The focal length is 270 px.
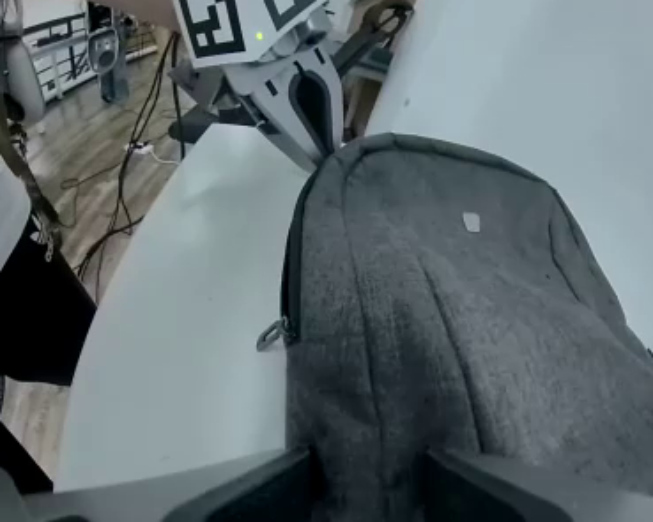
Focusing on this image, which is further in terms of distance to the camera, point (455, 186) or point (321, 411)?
point (455, 186)

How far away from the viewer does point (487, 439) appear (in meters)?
0.081

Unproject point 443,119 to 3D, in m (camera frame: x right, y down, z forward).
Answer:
(0.357, -0.469, 0.790)

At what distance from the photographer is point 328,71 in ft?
0.745

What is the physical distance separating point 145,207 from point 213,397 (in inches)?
68.07

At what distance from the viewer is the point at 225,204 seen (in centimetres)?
24.0

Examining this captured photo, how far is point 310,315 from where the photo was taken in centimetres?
12.3

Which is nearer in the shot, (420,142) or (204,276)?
(204,276)

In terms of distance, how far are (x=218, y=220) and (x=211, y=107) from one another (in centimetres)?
10.0

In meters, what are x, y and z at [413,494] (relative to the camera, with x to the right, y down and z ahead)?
(0.031, 0.088, 0.074)

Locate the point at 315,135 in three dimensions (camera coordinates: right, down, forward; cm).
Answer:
(-1.1, -11.3, 23.9)

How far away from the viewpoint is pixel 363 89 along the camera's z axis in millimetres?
2356

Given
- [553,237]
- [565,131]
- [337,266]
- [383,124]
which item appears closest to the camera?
[337,266]

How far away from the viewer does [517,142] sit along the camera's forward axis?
0.549 m

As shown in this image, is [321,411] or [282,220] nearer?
[321,411]

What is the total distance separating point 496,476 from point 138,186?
209.9cm

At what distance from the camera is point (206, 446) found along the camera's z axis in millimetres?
113

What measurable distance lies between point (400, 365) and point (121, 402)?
15.2 cm

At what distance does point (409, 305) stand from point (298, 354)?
0.187 feet

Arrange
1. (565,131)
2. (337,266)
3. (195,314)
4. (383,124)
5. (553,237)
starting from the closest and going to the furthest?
(337,266), (195,314), (553,237), (565,131), (383,124)

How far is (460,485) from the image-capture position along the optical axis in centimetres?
5.4

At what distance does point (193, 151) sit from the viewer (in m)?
0.307

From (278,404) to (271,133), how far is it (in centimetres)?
20.5
